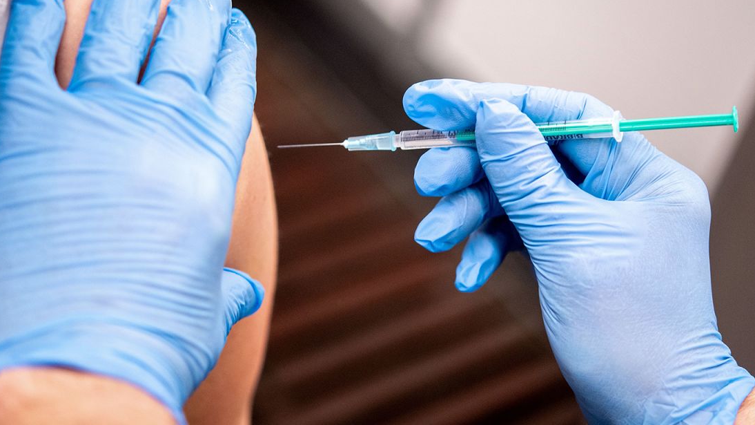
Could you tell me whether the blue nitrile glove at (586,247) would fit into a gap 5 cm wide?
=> no
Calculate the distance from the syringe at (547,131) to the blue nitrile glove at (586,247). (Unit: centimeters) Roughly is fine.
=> About 5 cm.
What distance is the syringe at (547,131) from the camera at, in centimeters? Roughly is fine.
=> 35 cm.
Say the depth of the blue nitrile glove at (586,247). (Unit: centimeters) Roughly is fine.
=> Its depth is about 35 cm.
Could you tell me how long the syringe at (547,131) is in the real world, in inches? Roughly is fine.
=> Probably 7 in.
